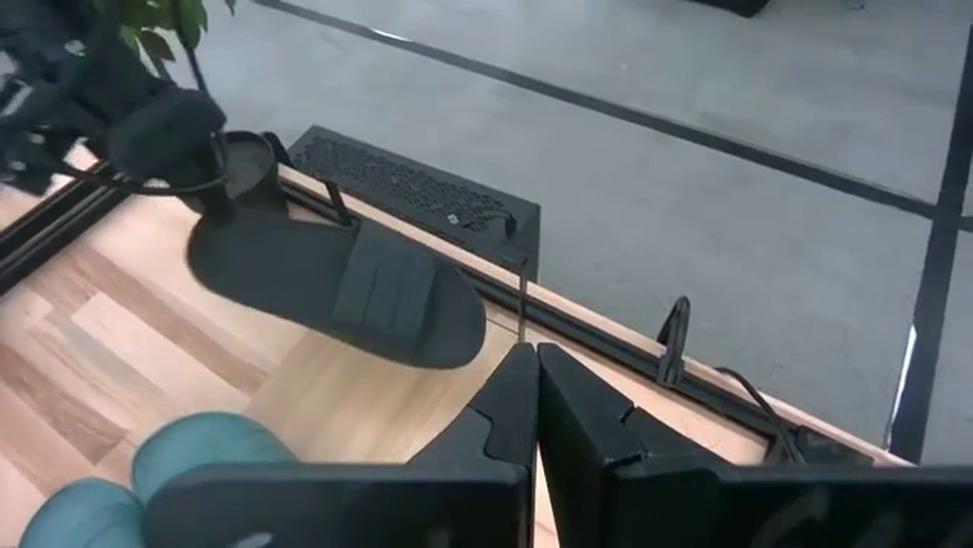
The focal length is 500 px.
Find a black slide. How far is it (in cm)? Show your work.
Position in the image: (353, 282)
Endpoints: (200, 222), (484, 330)
Size in the image = √((484 - 200)² + (330 - 222)²) = 304 px
True size ≈ 24.2 cm
Depth = focal length · true size / size in the image = 500 · 24.2 / 304 = 39.8 cm
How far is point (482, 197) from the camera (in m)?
1.010
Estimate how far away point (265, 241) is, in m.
0.391
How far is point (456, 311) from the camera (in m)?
0.415
